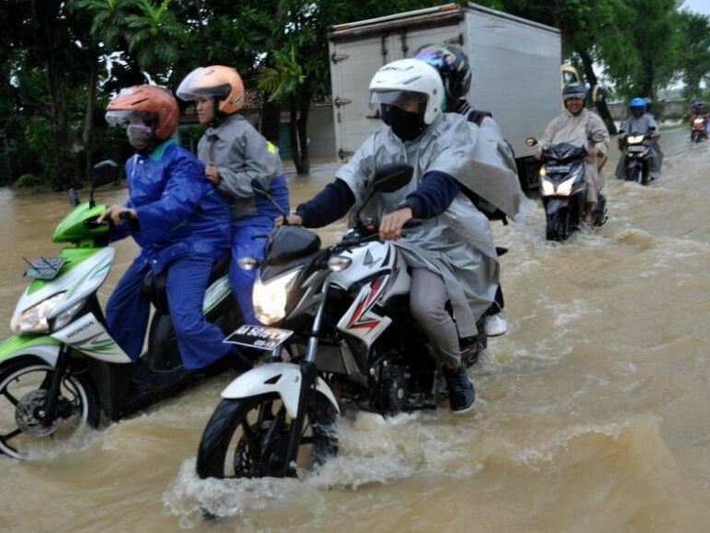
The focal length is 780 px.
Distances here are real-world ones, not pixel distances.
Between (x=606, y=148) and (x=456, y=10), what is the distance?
11.8ft

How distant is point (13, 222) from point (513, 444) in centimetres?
1382

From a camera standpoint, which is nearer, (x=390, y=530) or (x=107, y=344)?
(x=390, y=530)

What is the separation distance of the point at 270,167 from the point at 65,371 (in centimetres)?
160

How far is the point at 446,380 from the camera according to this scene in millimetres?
3951

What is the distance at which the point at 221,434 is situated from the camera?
2821mm

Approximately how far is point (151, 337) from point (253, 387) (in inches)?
73.2

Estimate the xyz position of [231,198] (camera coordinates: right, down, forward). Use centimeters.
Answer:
(-71, -39, 450)

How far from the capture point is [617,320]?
19.1 feet

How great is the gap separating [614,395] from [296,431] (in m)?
2.14

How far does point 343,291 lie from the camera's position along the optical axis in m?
3.18

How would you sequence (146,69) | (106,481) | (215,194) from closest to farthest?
(106,481) → (215,194) → (146,69)

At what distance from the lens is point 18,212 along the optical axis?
56.5ft

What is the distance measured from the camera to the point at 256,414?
3071mm

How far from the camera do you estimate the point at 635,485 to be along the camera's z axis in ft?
10.6

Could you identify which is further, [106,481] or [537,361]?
[537,361]

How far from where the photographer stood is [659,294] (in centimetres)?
646

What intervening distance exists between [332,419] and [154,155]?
182cm

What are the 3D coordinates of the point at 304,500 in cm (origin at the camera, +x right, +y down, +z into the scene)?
(-20, 93, 311)

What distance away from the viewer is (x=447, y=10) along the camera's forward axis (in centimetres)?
1156

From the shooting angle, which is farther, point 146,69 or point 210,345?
point 146,69

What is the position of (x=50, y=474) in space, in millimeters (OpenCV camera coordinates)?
(-1439, 984, 3679)

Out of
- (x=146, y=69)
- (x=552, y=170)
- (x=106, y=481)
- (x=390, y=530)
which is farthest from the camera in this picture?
(x=146, y=69)
